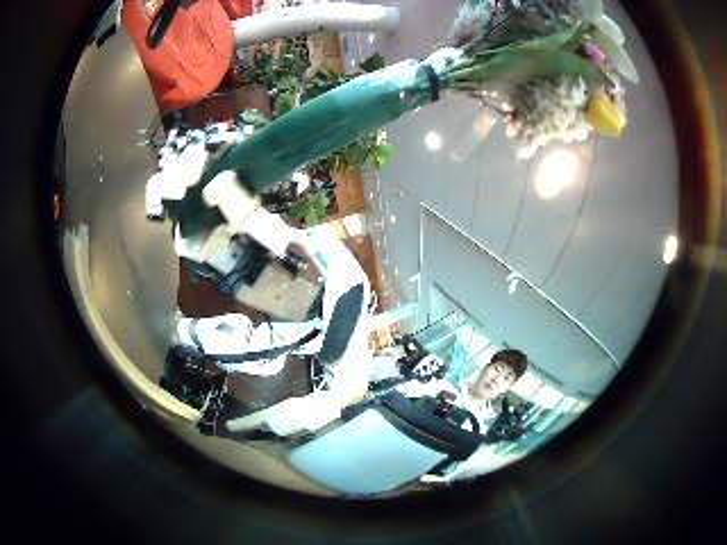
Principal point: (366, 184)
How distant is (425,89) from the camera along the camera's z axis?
86mm

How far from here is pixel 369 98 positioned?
0.088 meters

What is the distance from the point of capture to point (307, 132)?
0.312ft

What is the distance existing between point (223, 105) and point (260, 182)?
3.032 meters

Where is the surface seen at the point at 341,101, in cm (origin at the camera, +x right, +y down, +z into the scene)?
(-1.4, -4.6, 8.9)

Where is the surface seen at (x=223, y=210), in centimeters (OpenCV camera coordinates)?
(-9.0, 1.6, 8.8)

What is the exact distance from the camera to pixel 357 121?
0.093 meters

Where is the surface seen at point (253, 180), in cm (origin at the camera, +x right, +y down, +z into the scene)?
(-7.5, -0.2, 10.2)

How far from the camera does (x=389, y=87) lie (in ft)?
0.282

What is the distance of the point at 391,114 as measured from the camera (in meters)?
0.094

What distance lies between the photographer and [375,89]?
3.42 inches

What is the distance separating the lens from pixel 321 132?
3.76 inches

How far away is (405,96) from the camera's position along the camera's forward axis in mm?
88
